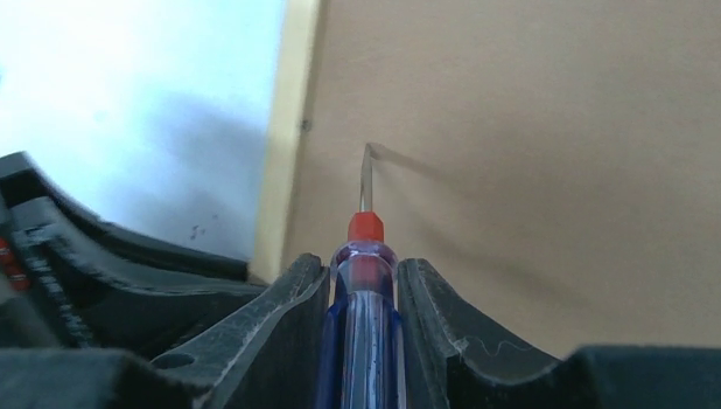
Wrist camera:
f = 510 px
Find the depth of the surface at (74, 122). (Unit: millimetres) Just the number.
284
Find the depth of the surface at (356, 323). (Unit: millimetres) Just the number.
119
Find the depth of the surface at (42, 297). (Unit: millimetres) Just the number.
159
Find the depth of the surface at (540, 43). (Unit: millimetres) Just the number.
202
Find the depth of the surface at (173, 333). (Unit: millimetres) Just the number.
203
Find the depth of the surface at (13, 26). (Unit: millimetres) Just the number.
285
